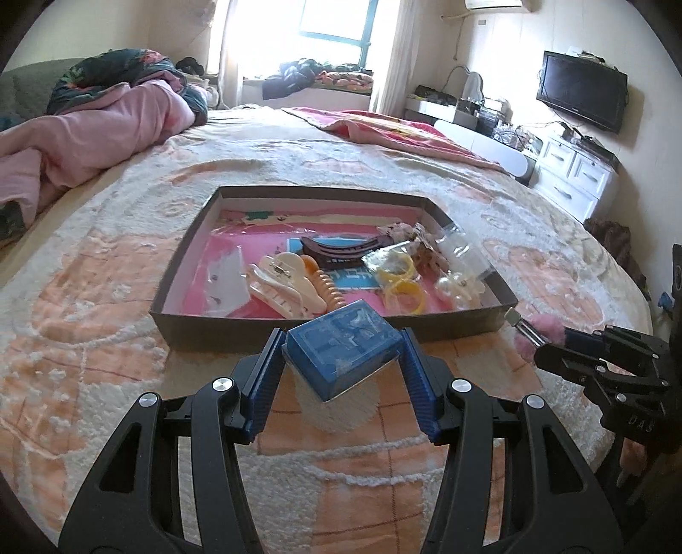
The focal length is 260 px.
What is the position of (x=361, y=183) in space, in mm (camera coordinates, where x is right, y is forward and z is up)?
(40, 480, 169)

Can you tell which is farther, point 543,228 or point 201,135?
point 201,135

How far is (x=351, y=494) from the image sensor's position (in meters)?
0.107

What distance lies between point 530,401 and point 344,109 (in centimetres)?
300.1

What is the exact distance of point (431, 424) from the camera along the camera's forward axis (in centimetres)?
6.6

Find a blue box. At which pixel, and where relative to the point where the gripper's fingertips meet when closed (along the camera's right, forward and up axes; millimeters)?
(341, 350), offset (1, -32, 5)

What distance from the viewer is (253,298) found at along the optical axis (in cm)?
20.9

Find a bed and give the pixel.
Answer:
(107, 277)

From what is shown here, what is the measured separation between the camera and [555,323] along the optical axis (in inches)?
5.28

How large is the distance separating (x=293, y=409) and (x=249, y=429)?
0.092 metres

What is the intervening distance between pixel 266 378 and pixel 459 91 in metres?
3.354

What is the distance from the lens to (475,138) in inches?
68.43

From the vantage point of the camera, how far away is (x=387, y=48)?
2.024m

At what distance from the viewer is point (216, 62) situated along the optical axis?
1.676 m

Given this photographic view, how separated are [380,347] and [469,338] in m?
0.150

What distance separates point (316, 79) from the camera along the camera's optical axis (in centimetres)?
222.6

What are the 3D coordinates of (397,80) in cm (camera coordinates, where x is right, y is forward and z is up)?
(61.9, 226.5, 208.8)

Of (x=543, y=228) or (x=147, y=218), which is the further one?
(x=543, y=228)

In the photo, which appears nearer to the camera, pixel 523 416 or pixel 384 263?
pixel 523 416
